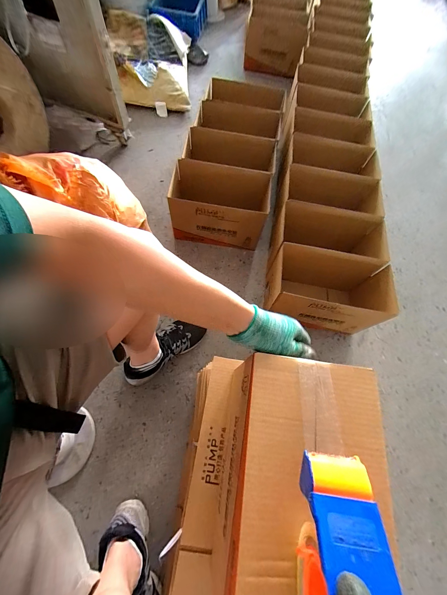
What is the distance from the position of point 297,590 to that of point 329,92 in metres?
1.522

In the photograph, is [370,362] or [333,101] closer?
[370,362]

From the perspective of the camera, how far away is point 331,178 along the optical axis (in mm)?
877

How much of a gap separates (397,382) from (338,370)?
65.4cm

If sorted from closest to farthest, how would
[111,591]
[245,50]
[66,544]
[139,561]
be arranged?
[66,544]
[111,591]
[139,561]
[245,50]

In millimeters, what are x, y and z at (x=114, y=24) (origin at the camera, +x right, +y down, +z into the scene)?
(-585, -1463, 1279)

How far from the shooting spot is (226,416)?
496 mm

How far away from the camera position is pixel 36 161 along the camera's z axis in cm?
68.8

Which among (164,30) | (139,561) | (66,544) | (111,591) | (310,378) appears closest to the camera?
(310,378)

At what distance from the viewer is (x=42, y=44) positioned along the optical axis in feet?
2.836

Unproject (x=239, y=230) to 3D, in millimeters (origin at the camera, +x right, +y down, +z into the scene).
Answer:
(58, -241, 856)

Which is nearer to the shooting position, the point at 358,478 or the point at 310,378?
the point at 358,478

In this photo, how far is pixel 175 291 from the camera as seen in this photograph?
0.305 m

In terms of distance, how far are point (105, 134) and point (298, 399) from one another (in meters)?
1.327

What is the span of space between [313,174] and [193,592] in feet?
3.679

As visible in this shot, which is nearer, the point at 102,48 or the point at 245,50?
the point at 102,48

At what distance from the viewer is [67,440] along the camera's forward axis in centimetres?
66.2

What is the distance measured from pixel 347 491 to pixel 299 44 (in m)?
2.153

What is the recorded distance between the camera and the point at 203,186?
99.0 centimetres

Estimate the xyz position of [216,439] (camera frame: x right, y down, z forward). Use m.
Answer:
(-0.013, 0.286, 0.481)

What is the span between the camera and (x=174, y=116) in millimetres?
1233

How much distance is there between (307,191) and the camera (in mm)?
941

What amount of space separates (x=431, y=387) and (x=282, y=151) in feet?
3.714
